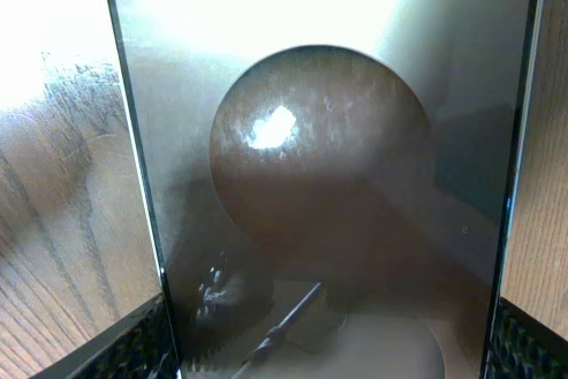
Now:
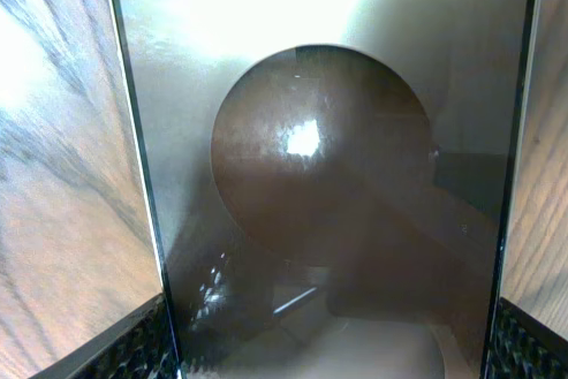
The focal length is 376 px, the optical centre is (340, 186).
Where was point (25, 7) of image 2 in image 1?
hidden
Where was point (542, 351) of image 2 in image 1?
on the gripper
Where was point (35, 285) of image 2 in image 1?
hidden
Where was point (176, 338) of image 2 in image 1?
on the gripper
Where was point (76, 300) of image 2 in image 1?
hidden
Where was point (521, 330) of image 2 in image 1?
on the gripper
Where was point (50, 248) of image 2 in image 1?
hidden
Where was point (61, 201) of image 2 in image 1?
hidden
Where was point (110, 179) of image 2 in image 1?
hidden
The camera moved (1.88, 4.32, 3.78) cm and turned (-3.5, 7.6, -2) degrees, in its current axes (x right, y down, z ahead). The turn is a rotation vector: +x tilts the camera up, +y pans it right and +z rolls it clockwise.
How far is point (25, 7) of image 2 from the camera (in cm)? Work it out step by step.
In image 1: hidden, so can't triangulate
Depth by eye ≈ 11.6 cm
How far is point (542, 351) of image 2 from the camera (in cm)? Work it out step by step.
In image 1: it moves with the camera, so can't triangulate
Depth by eye ≈ 6.7 cm
